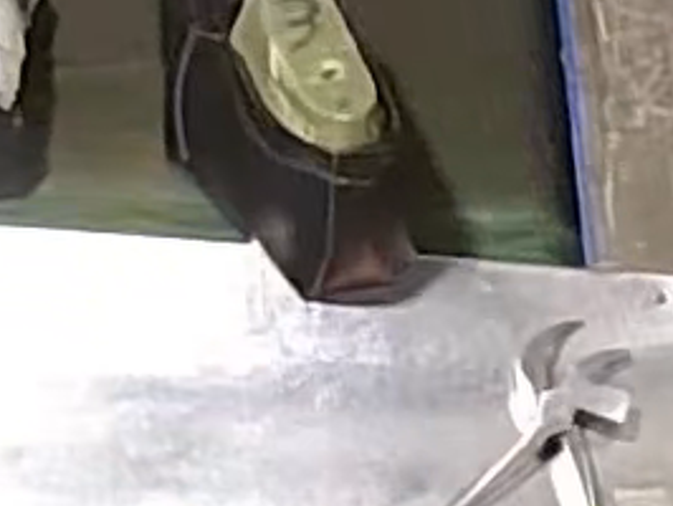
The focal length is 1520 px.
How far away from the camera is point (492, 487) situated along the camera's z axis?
0.67 metres

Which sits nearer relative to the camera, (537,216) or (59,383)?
(59,383)

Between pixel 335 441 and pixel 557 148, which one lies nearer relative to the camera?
pixel 335 441

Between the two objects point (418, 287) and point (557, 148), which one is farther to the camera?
point (557, 148)

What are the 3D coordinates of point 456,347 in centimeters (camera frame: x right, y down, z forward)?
(5.6, 4.4, 71.2)

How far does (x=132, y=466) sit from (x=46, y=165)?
0.20 metres

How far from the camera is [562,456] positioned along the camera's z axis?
0.69 metres

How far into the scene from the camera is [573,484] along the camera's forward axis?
68.3cm

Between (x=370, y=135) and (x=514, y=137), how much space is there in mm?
169

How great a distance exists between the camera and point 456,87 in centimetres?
83.4

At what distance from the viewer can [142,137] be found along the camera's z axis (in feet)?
2.65

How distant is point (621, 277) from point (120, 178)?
26.1 centimetres

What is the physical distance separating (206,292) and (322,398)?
0.246 feet

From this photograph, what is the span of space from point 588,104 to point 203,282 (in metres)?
0.24

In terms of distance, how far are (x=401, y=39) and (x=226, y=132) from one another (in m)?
0.16

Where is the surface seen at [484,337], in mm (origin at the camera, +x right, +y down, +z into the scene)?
(69, 40, 716)

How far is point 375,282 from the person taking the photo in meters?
0.72

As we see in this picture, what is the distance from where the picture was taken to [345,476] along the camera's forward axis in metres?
0.67

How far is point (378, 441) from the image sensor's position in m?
0.68

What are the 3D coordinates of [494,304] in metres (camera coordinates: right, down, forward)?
(0.075, 0.025, 0.725)

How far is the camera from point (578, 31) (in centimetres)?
84.4
